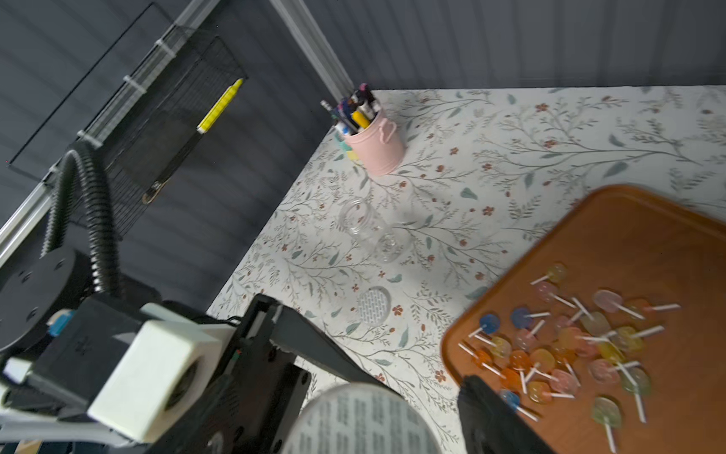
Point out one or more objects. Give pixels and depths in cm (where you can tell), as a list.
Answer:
- tray (705, 253)
- loose lid (373, 305): 46.4 cm

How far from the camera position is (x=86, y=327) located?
9.4 centimetres

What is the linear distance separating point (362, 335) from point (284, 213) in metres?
0.396

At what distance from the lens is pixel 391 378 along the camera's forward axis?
1.326 ft

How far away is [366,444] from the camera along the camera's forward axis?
0.089m

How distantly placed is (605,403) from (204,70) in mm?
806

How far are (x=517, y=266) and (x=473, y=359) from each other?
0.418 feet

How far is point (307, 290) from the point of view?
1.865 feet

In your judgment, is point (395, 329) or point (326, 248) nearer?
point (395, 329)

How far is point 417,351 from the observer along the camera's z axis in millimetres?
404

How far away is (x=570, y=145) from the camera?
432 millimetres

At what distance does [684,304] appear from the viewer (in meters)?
0.293

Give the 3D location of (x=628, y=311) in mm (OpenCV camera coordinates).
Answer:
(274, 82, 305)

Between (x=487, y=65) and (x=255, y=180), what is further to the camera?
(x=255, y=180)

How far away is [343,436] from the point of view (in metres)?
0.089

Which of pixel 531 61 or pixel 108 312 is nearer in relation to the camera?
pixel 108 312

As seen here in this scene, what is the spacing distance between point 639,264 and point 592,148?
0.167 meters

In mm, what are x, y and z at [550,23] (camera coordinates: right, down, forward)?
(274, -279, 433)
